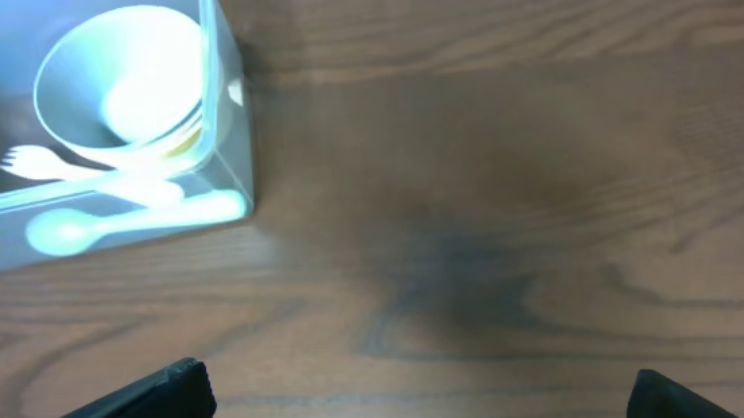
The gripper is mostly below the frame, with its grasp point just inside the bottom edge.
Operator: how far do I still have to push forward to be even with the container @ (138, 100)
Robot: about 0.276 m
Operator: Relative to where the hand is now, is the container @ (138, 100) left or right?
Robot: left
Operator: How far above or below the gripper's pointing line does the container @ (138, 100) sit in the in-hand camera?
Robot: 0.031 m up
